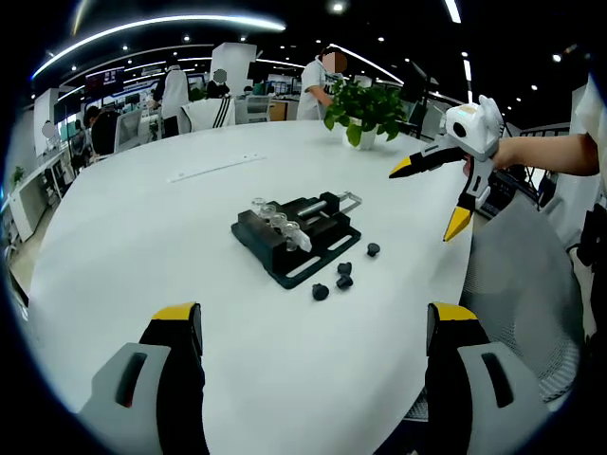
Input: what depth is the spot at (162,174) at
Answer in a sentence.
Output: The depth is 43.8 centimeters.
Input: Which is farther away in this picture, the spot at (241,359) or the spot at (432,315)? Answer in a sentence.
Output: That's the spot at (241,359).
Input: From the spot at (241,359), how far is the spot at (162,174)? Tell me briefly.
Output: About 52.3 centimeters.
